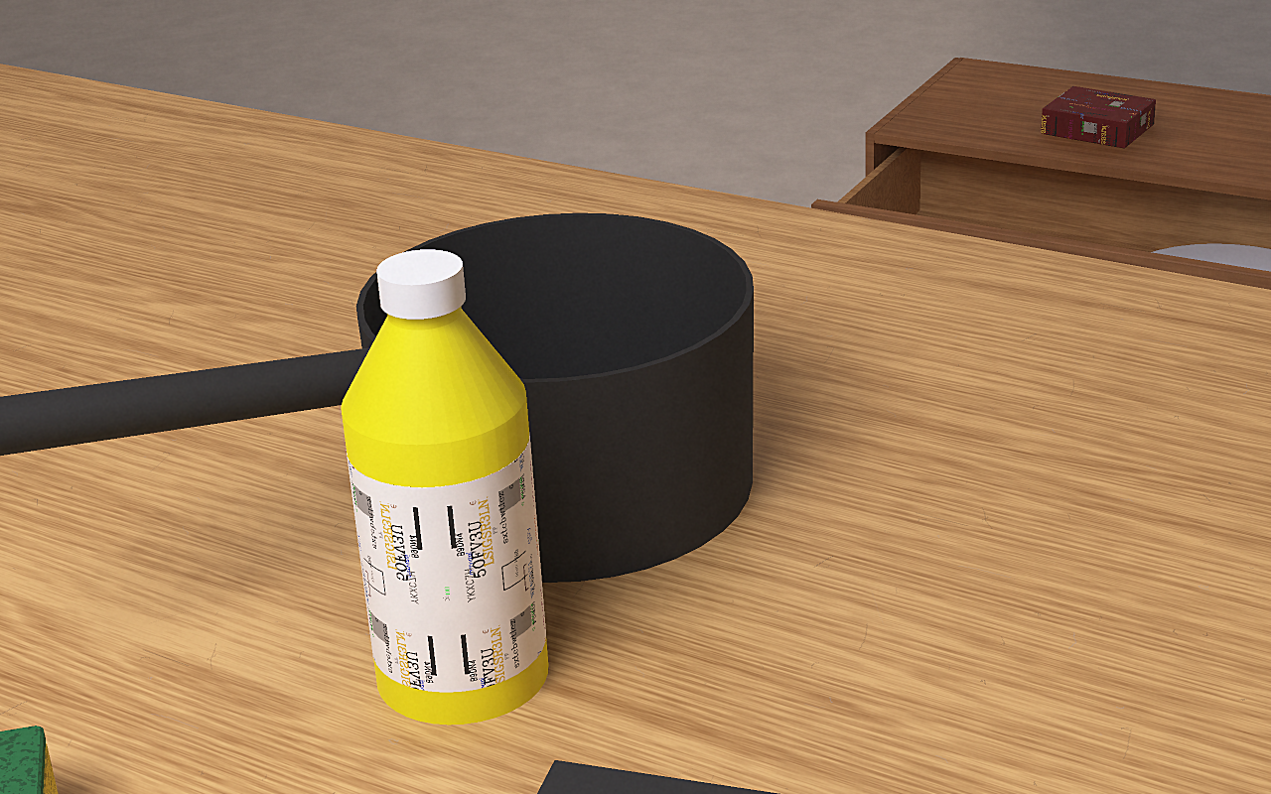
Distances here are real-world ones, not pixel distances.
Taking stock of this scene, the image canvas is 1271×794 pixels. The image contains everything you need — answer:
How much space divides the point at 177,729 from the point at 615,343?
0.301m

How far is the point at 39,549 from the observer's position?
0.896 metres

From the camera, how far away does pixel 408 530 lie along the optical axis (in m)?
0.731

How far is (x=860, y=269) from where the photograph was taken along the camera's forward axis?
111.2cm

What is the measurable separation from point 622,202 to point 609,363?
0.811 ft

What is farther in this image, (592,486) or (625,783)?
(592,486)

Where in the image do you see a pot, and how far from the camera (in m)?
(547, 315), 0.975 m

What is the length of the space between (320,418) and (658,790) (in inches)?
16.17

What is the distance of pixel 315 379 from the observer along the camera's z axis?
81.6 centimetres

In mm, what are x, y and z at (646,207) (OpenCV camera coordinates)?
(7, -111, 1203)

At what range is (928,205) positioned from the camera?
208.7 cm

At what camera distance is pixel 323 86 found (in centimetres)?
394.6

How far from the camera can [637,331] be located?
3.188 ft

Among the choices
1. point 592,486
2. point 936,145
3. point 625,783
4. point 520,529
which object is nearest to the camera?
point 625,783

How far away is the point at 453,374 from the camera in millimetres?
717

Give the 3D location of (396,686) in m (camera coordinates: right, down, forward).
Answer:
(-0.090, 0.109, 0.772)

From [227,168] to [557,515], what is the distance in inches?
21.37

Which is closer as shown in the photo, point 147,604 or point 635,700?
point 635,700
